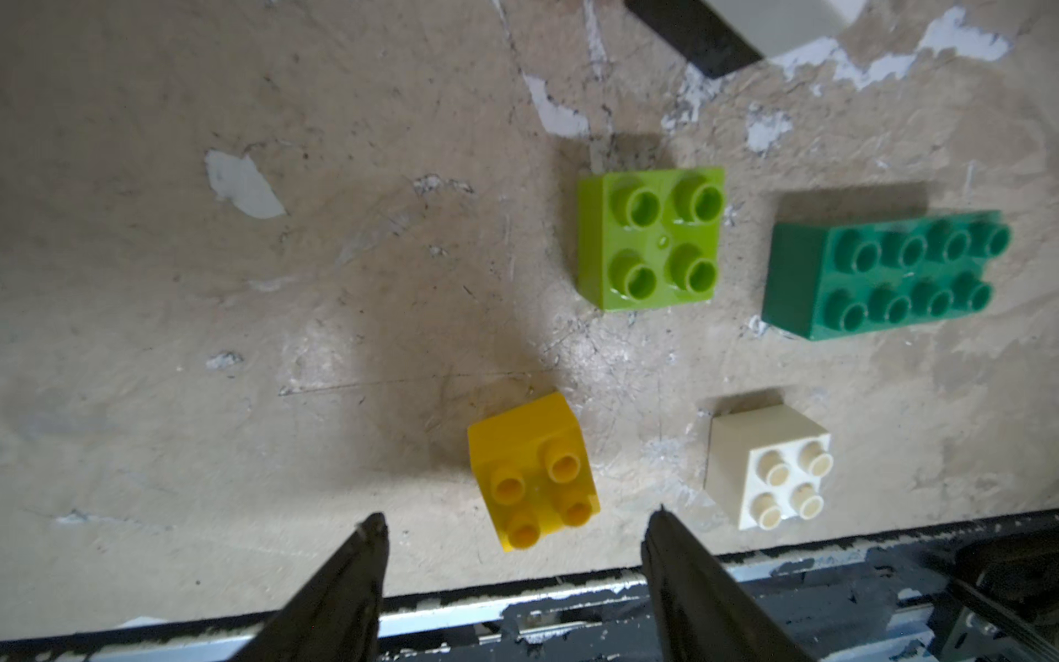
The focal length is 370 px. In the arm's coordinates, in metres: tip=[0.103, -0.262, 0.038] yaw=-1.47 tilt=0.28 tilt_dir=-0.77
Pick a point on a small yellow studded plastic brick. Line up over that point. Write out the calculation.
Small yellow studded plastic brick: pixel (533, 471)
Going straight down, the gripper lands at: (518, 505)
Offset right in the image ≈ 0.005 m
Offset up in the image ≈ 0.009 m
Image right, in the arm's axes = (cos(yaw), sin(yaw)) = (cos(-1.47), sin(-1.47)) = (0.101, -0.995)
Image up, in the arm's axes = (-sin(yaw), cos(yaw)) = (0.995, 0.101)
Move = offset right * image right + offset up * image up = 0.005 * (0.101, -0.995) + 0.009 * (0.995, 0.101) = (0.009, -0.004) m
New position = tip + move = (0.103, -0.262) + (0.009, -0.004) = (0.112, -0.266) m
Distance to move = sqrt(0.009^2 + (-0.004)^2) = 0.010 m
Already lined up (within 0.02 m)? 0.010 < 0.02, so yes
